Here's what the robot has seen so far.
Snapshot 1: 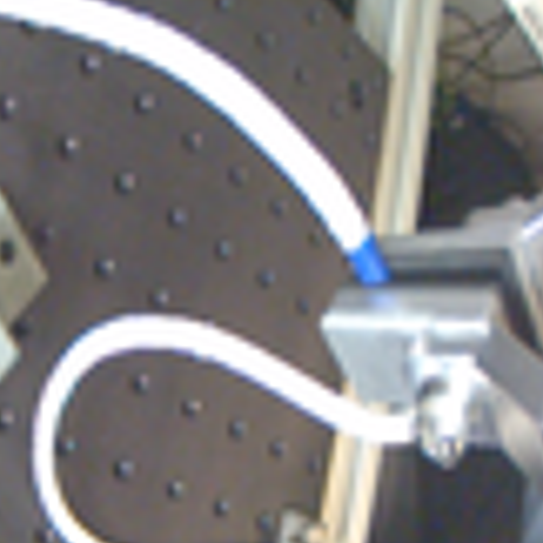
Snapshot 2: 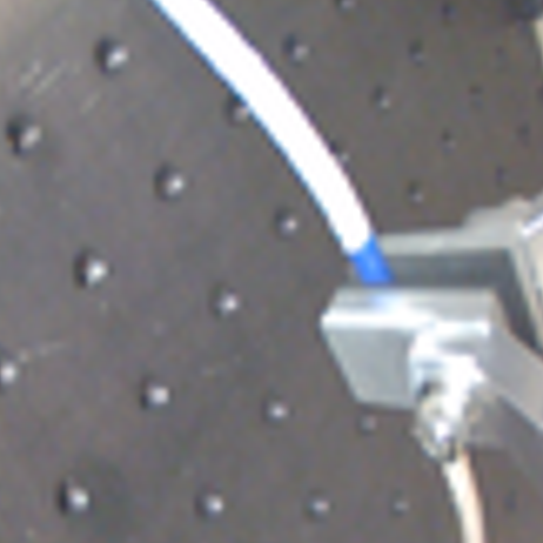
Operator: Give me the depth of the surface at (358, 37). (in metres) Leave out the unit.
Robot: 0.197
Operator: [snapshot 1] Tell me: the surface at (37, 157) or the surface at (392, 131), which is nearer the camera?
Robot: surface at (37, 157)
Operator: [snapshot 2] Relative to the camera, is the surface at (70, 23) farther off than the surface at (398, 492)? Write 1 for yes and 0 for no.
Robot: 0
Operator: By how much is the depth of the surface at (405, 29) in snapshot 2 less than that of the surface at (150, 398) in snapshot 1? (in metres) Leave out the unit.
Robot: 0.045
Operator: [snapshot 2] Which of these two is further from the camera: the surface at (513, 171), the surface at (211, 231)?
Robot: surface at (513, 171)
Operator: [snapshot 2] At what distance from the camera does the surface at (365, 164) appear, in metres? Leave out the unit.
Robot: 0.196
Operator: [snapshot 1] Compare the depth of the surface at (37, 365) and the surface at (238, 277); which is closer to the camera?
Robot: surface at (37, 365)
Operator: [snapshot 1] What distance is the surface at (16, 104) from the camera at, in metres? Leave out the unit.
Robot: 0.223
